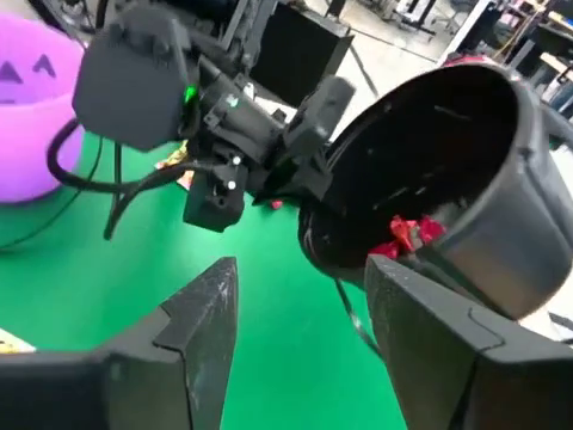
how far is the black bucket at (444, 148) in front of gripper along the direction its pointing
22.6cm
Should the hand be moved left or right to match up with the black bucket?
right
